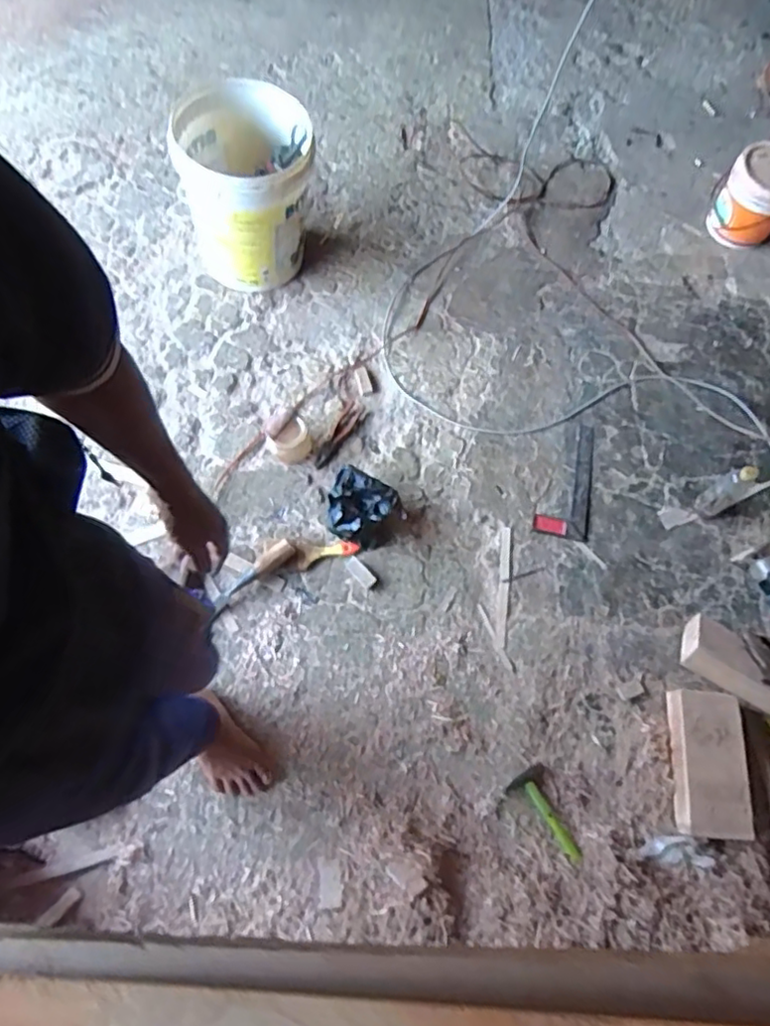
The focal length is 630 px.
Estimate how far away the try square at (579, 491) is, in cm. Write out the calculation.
Endpoints: (581, 425), (559, 538)
Real span ≈ 26.9 cm
Span in the image = sqrt((581 - 559)^2 + (538 - 425)^2) = 115 px
Depth = focal length * real span / span in the image = 630 * 26.9 / 115 = 147.4 cm
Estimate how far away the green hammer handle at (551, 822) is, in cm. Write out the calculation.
Endpoints: (527, 781), (578, 861)
Real span ≈ 18.1 cm
Span in the image = sqrt((578 - 527)^2 + (861 - 781)^2) = 95 px
Depth = focal length * real span / span in the image = 630 * 18.1 / 95 = 120.0 cm
